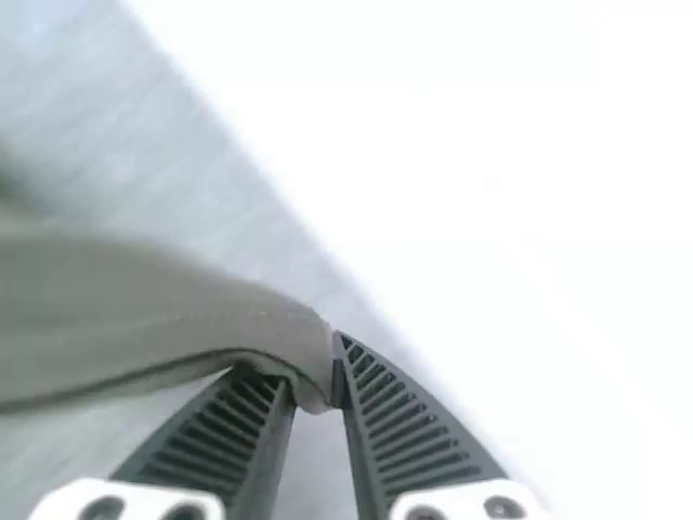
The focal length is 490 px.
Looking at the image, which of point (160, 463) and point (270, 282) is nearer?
point (160, 463)

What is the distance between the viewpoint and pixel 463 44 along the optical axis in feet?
1.442

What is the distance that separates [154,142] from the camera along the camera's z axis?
487 mm

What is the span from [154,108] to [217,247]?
160 mm

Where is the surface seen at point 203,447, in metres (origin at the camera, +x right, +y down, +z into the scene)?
(-0.025, 0.034, 0.087)

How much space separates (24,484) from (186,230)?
9.47 inches

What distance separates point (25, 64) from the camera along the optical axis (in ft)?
1.422

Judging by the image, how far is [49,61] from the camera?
1.473 ft

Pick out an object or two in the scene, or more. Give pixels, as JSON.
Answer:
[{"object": "shirt", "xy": [131, 314]}]

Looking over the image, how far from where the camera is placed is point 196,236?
18.60 inches

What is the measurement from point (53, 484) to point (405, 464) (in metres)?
0.312

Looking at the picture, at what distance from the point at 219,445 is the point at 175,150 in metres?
0.457

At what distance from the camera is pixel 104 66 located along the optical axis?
0.486 m

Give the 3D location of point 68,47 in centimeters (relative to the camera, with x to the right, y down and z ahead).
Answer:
(-26.0, -19.9, 46.8)

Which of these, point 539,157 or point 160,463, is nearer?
point 160,463

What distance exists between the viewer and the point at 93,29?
0.497 metres

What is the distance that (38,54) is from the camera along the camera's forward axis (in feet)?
1.460

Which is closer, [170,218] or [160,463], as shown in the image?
[160,463]
